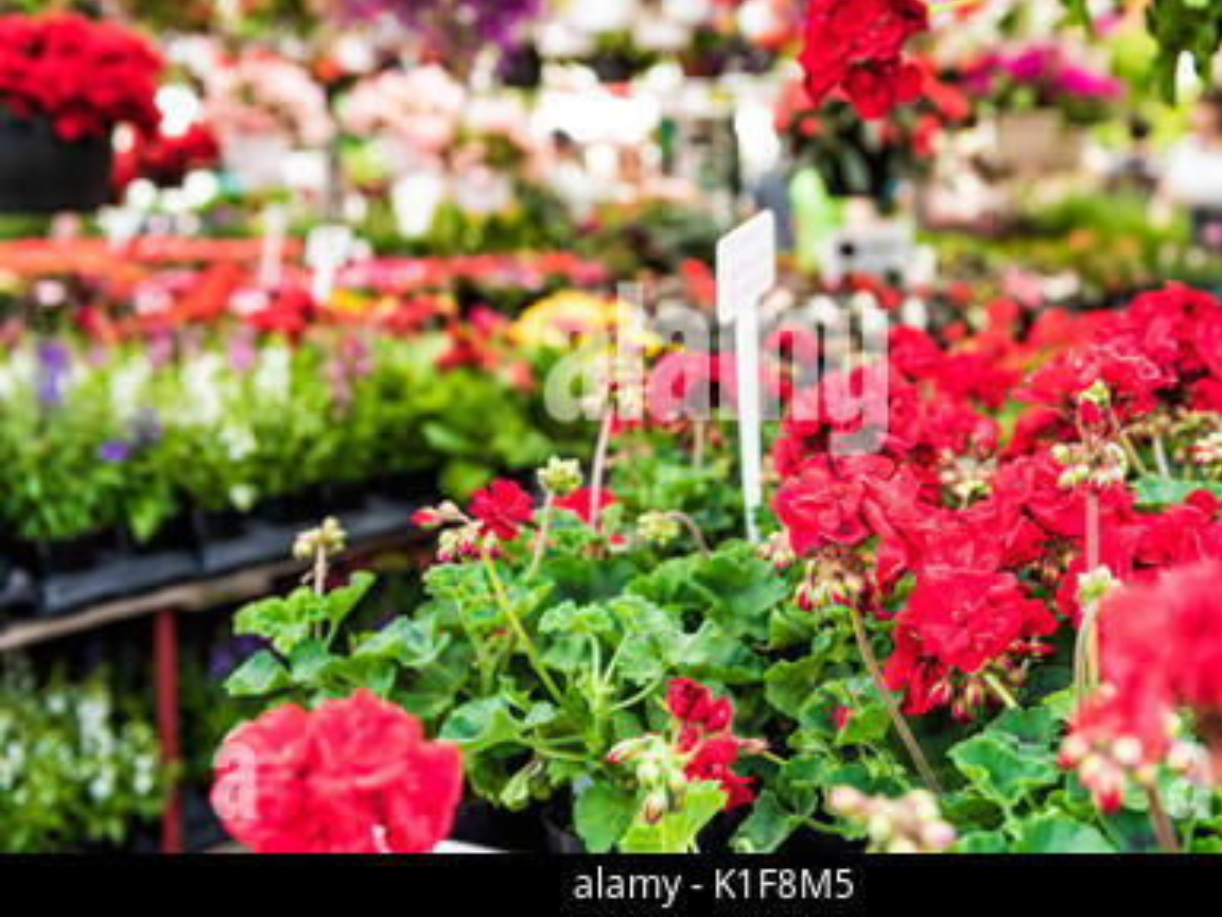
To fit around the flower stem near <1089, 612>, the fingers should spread 4 mm.
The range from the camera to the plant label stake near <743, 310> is 1127 mm.
